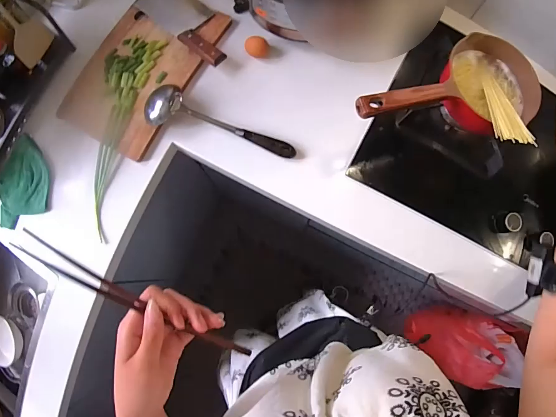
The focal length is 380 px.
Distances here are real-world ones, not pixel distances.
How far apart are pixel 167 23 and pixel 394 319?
1.31 m

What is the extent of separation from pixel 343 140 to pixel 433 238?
0.819 feet

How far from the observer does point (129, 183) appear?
2.272 ft

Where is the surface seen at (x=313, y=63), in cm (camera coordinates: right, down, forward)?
(6.1, -28.7, 72.0)

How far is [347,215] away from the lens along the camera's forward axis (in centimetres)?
68.7

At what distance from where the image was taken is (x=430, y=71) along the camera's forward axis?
0.71 metres

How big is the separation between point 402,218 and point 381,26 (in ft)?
1.34

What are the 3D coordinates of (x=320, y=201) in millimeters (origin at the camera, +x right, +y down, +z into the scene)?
(76, -13, 694)

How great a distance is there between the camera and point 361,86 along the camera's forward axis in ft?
2.38

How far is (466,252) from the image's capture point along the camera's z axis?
66.3 cm

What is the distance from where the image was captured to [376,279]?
1.45 meters

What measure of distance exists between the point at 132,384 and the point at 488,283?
643 millimetres

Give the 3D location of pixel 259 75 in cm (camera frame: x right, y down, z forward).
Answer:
(-4.5, -26.4, 73.7)

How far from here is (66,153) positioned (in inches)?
27.90

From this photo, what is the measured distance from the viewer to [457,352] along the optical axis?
1115 mm

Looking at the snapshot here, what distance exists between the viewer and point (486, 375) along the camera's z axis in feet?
3.14
